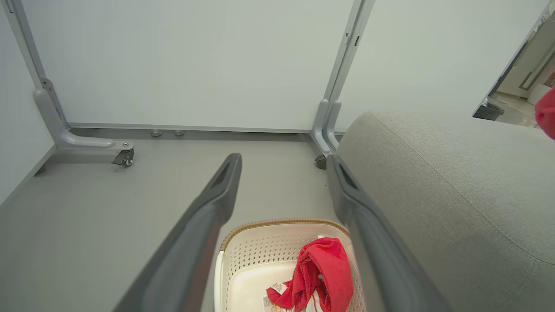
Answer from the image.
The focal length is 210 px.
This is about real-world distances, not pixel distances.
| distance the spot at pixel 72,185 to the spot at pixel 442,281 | 95 cm |
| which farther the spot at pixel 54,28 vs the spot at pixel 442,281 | the spot at pixel 54,28 |
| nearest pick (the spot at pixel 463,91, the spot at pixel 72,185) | the spot at pixel 72,185 |
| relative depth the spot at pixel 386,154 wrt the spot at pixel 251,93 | -29 cm |
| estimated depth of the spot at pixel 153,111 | 76 cm |
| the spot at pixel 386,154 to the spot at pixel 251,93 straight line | 52 cm |
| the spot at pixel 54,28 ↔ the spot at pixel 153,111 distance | 34 cm |
